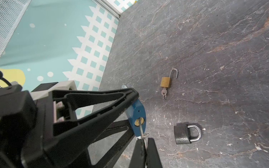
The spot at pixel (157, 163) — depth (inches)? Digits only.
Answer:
2.7
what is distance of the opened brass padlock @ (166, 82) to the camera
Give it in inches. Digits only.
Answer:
11.5
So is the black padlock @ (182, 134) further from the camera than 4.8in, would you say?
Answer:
yes
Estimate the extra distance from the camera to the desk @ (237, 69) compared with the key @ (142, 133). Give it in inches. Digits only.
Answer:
2.4
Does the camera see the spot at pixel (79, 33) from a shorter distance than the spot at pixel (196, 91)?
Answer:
no
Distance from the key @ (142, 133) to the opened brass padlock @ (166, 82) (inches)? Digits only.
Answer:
7.2
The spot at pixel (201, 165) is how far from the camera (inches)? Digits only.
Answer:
7.7
